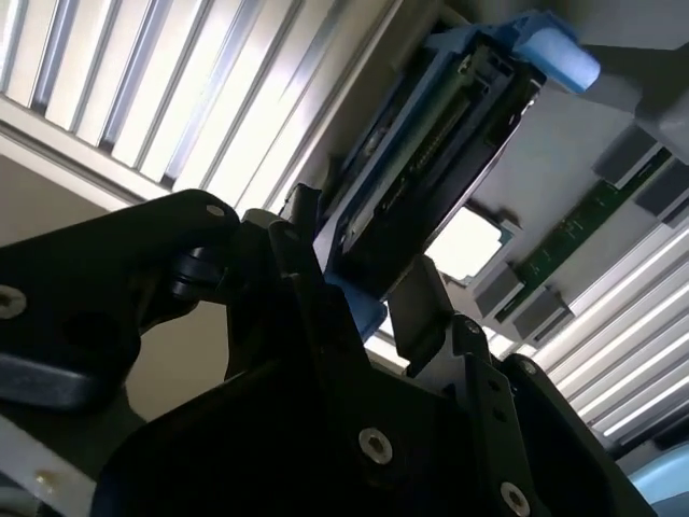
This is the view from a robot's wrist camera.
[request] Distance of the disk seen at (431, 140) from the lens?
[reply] 0.105m
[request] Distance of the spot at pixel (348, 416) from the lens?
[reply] 0.065m
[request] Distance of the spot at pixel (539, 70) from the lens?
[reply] 0.092m
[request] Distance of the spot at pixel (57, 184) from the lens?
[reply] 0.273m
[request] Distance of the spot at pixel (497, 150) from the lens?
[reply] 0.103m
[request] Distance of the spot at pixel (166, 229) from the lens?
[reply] 0.086m
